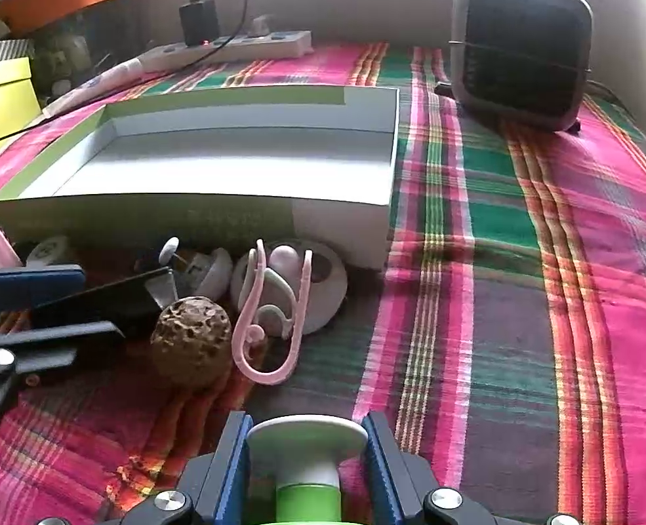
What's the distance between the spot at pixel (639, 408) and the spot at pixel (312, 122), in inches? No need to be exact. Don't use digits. ten inches
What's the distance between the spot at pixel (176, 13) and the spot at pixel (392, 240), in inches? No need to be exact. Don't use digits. twenty-seven inches
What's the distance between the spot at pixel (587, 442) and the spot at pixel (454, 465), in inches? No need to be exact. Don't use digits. two inches
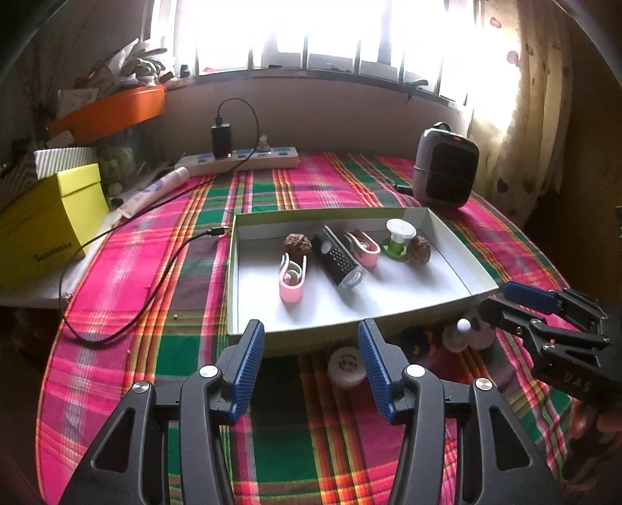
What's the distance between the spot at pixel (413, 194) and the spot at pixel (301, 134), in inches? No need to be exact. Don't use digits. fourteen inches
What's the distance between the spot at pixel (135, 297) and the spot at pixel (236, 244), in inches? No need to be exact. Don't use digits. five inches
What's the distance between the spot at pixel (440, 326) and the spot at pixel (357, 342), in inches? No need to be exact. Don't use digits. three inches
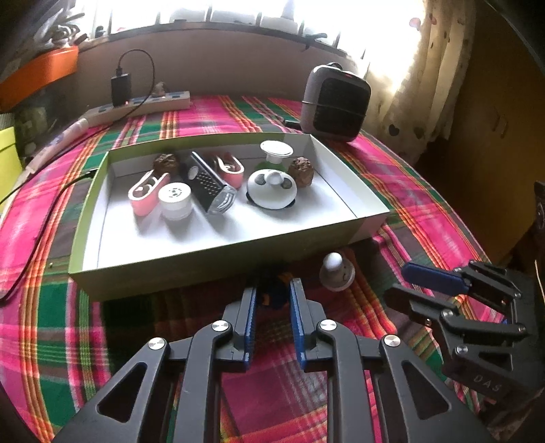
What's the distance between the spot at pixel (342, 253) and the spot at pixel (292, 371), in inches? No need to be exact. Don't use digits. four inches
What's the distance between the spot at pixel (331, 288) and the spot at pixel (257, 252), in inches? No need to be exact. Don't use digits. two inches
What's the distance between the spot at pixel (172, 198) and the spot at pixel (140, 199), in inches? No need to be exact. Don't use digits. one inch
